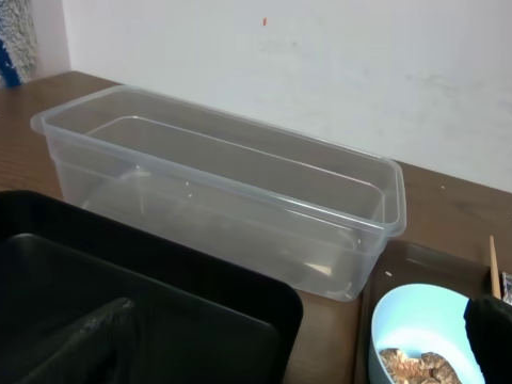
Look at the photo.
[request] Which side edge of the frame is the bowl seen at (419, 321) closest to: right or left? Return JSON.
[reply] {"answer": "right"}
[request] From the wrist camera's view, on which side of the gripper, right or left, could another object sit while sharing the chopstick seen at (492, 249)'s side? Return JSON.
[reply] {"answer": "right"}
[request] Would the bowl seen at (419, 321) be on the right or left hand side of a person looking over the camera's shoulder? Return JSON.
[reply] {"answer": "right"}
